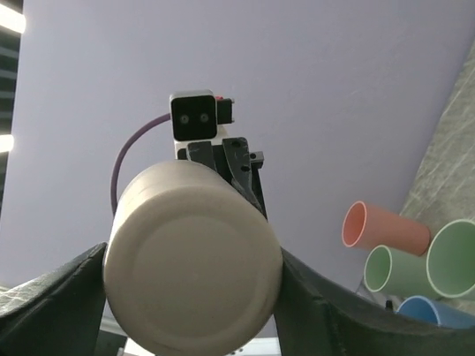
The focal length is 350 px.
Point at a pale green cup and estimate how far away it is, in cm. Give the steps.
Position in the image: (393, 271)
Edges: (399, 296), (406, 252)
Size in the image = √((406 − 399)² + (296 − 252)²) = 45 px
Physical size ≈ 7.0 cm
Depth = focal length × physical size / size in the image = 350 × 7.0 / 45 = 54.4 cm
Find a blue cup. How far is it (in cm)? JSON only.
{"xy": [420, 308], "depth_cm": 42.5}
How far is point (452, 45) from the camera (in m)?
0.653
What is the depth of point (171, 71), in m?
0.703
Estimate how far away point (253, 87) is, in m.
0.701
